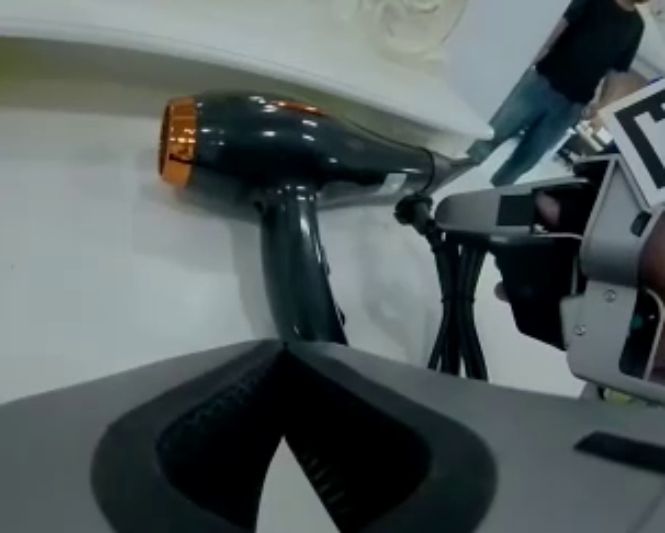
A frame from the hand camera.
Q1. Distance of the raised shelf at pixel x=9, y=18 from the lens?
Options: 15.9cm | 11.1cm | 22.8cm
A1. 11.1cm

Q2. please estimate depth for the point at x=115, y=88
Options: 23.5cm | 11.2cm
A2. 23.5cm

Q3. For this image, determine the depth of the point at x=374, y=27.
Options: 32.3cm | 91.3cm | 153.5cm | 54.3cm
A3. 32.3cm

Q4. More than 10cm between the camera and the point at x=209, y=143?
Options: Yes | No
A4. Yes

